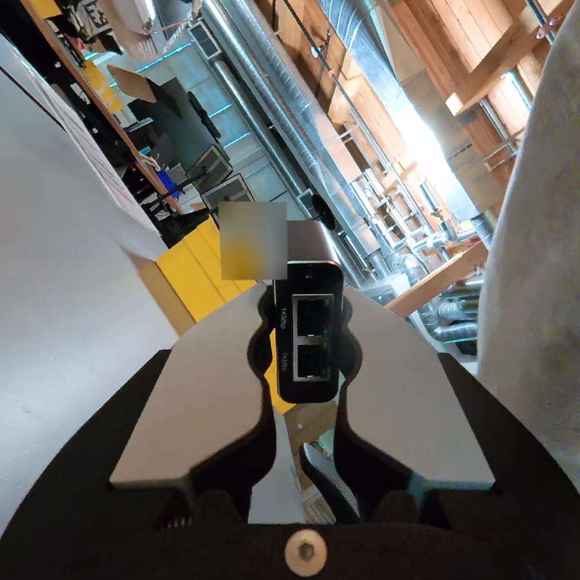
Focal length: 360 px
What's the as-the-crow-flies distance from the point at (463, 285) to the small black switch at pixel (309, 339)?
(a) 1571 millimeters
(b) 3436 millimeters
b
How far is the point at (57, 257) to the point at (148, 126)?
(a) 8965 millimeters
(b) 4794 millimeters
b
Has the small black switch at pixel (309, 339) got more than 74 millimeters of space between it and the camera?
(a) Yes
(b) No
a
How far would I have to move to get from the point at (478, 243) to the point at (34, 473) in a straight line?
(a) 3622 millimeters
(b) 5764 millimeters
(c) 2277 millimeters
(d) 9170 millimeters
a
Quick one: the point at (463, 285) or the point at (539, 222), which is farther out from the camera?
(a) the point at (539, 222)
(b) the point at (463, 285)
b
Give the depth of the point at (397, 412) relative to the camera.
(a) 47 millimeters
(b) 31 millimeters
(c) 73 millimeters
c
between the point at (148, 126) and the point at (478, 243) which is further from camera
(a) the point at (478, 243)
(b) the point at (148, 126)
b
